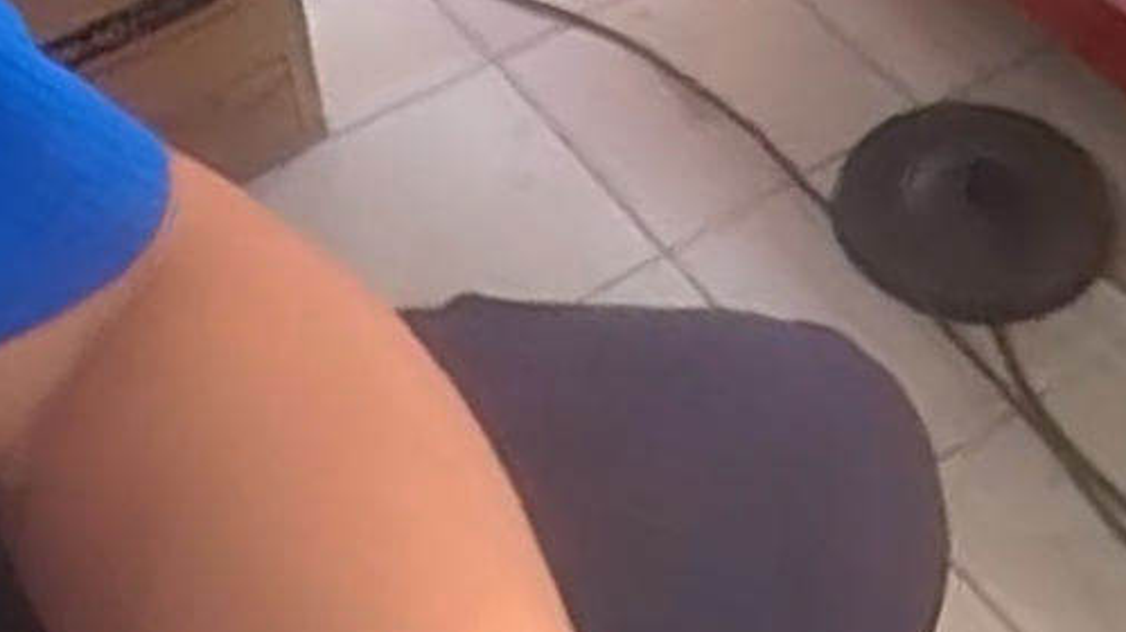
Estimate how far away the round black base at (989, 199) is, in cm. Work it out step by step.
Edge pixels: (827, 211), (1116, 211)
Physical size ≈ 17.4 cm
Size in pixels = 1116 - 827 = 289 px
Focal length ≈ 1710 px
Depth = focal length * physical size / size in pixels = 1710 * 17.4 / 289 = 103.0 cm
